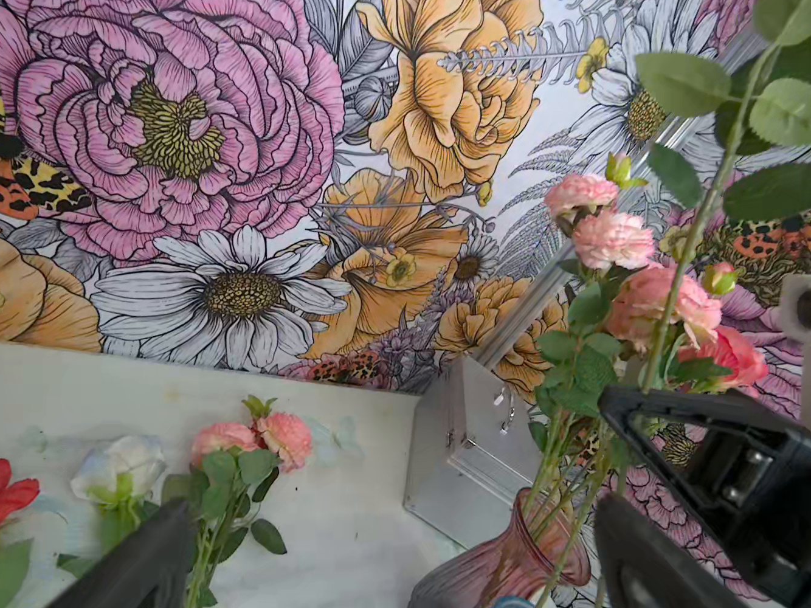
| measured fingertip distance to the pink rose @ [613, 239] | 15.4 inches |
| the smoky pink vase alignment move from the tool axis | Right 4.6 inches; down 14.5 inches |
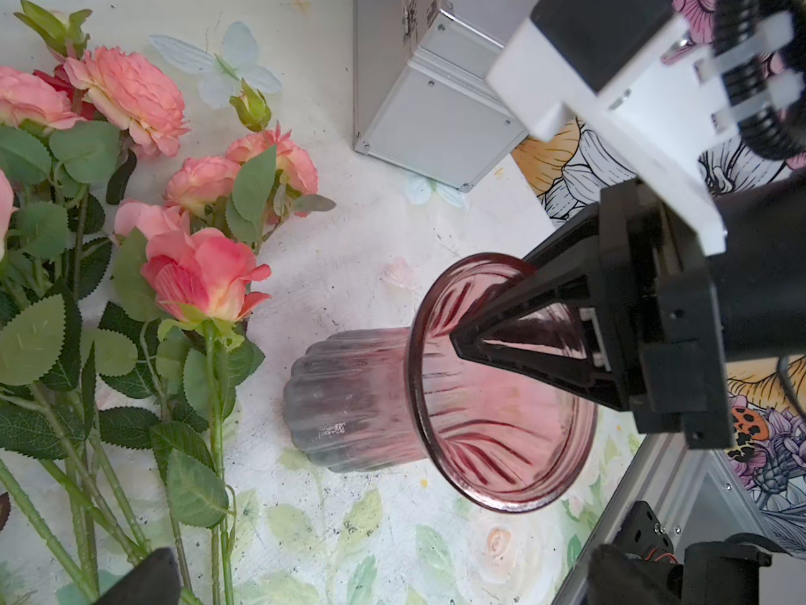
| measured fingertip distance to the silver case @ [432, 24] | 14.8 inches |
